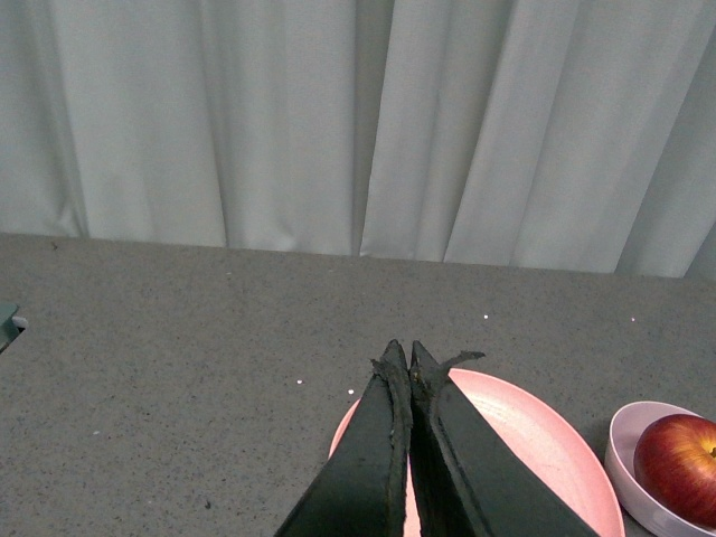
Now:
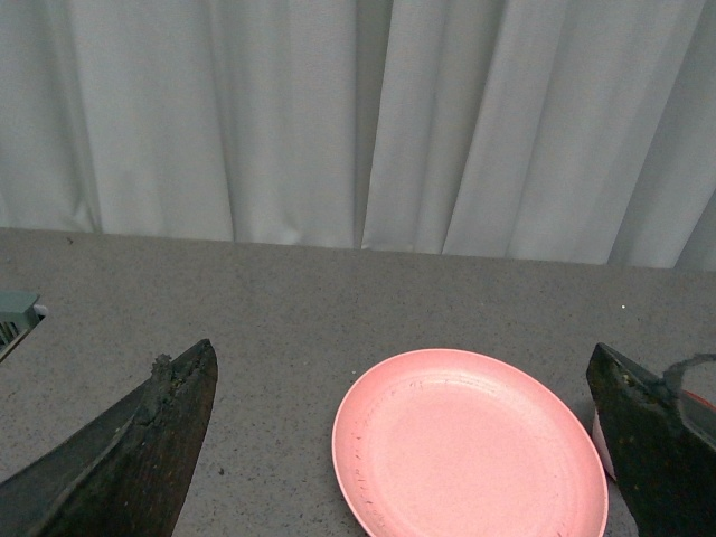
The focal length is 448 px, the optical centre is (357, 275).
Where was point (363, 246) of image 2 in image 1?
[361, 253]
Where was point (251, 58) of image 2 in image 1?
[244, 56]
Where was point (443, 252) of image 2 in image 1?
[445, 259]
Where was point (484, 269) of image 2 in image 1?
[488, 278]
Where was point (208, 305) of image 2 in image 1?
[198, 318]
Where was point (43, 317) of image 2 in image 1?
[22, 329]
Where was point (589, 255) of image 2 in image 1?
[596, 263]
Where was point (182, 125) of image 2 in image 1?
[172, 127]
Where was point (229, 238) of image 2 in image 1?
[222, 244]
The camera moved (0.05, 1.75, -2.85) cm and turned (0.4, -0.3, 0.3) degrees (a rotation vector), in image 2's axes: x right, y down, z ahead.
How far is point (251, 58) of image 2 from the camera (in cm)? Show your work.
In image 1: (244, 56)
Lens distortion: small
Without the rotation = (244, 56) rotated by (-0.4, 0.3, -0.3) degrees = (246, 61)
Parallax in x = 246 − 251 = -5 px, too small to triangulate
Depth ≈ 55.9 cm
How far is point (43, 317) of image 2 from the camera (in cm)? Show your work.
In image 1: (22, 329)
Lens distortion: small
Without the rotation = (22, 329) rotated by (-0.4, 0.3, -0.3) degrees = (26, 334)
Parallax in x = 26 − 43 = -17 px
Pixels from centre = 26 − 357 = -331 px
Depth = (focal length × move right − pixels from centre × move ahead) ÷ parallax = (448 × 0.05 − (-331) × (-2.85)) ÷ (-17) = (22.4 − 943.35) ÷ (-17) = -920.95 ÷ (-17) = 54.2 cm
